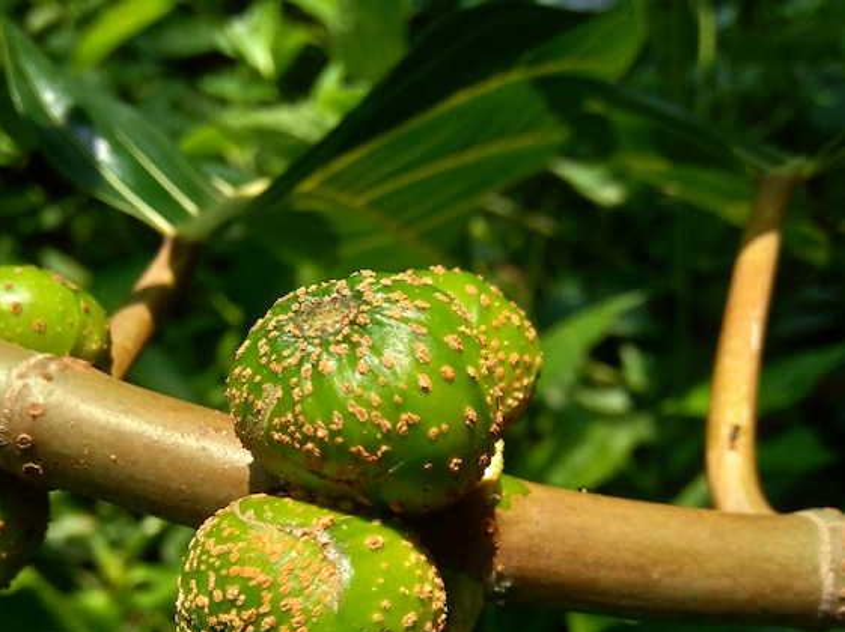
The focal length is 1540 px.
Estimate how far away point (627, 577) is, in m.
0.138
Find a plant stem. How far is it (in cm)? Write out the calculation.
Location: (744, 355)
Opposite edges: (723, 509), (768, 175)
Size in the image = sqrt((768 - 723)^2 + (509 - 175)^2) = 337 px
Real size ≈ 3.7 cm
Depth = focal length * real size / size in the image = 1540 * 3.7 / 337 = 16.9 cm
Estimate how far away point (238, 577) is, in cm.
12.9
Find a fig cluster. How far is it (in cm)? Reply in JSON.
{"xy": [353, 506], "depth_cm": 13.4}
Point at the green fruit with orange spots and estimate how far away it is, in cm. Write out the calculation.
Location: (369, 395)
Opposite edges: (237, 355), (499, 431)
Size in the image = sqrt((499 - 237)^2 + (431 - 355)^2) = 273 px
Real size ≈ 2.3 cm
Depth = focal length * real size / size in the image = 1540 * 2.3 / 273 = 13.0 cm
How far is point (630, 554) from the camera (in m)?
0.138
